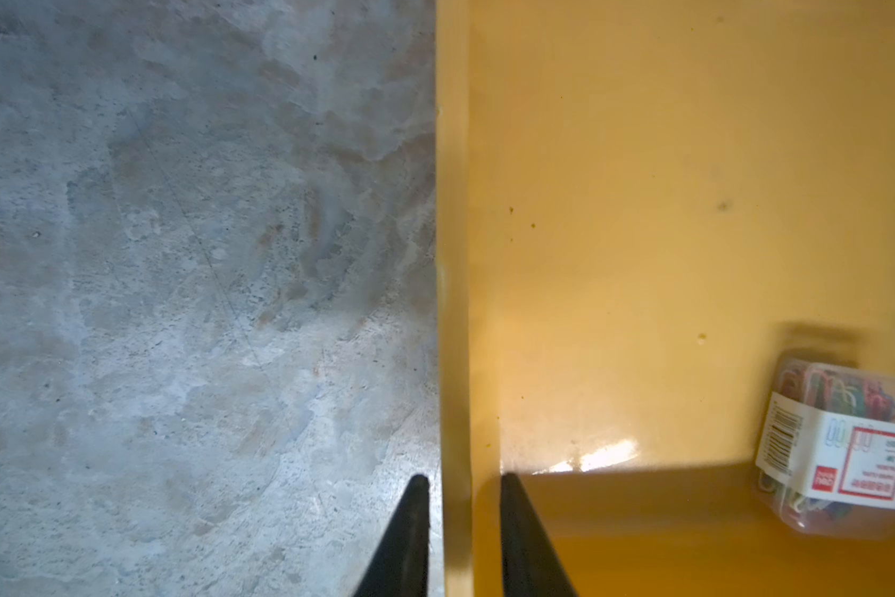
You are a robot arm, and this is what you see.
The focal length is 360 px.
Question: how much to move the arm left or right and up or down so it lines up with the yellow tray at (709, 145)
A rough figure will do. Reply in plain English.
Answer: 4 inches right and 3 inches up to line up with the yellow tray.

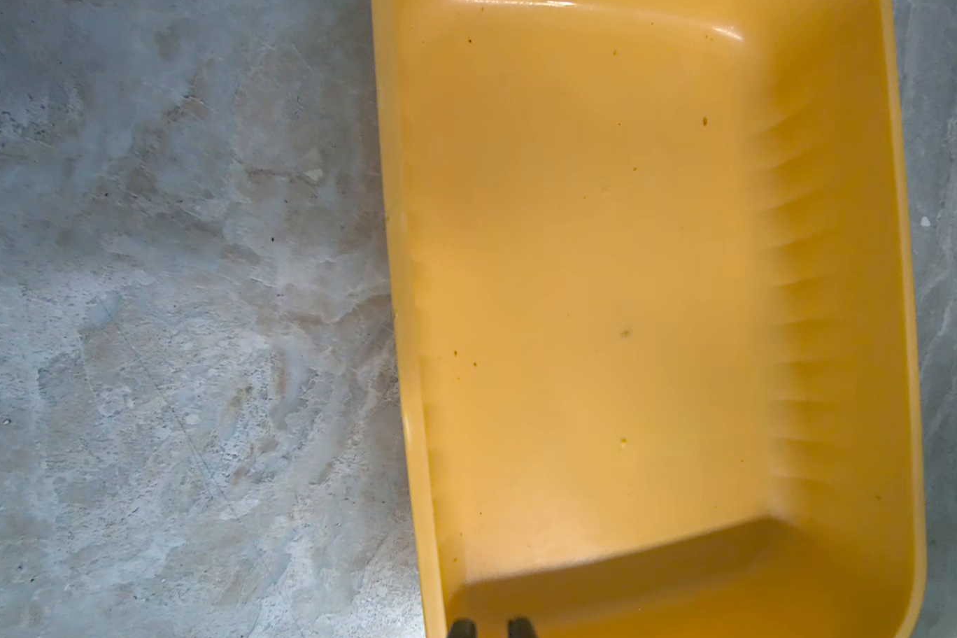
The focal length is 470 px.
Question: how much to move the arm left or right and up or down so it lines up with the yellow tray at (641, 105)
A rough figure will do. Reply in plain English.
Answer: 3 inches right and 4 inches up to line up with the yellow tray.

